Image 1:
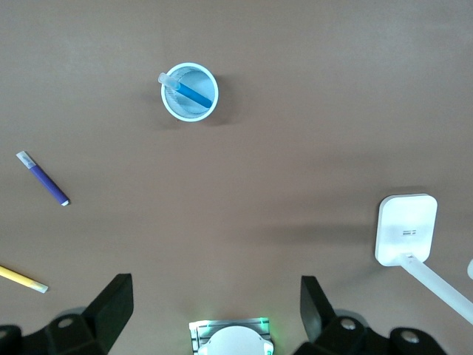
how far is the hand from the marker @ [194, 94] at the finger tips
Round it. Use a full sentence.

The distance from the fingertips to the marker @ [194, 94] is 39 centimeters.

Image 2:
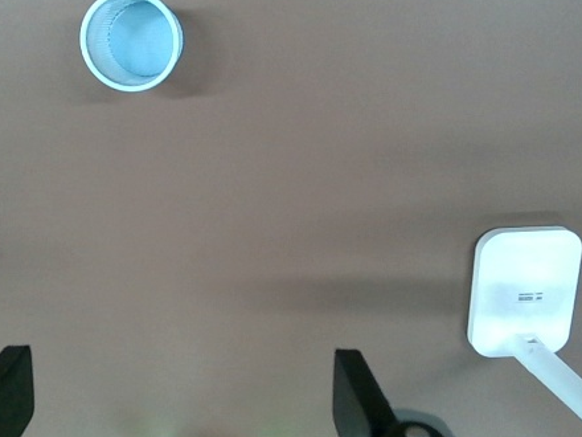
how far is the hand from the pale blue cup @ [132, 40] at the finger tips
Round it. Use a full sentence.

Measured from the fingertips, the pale blue cup @ [132, 40] is 44 centimeters away.

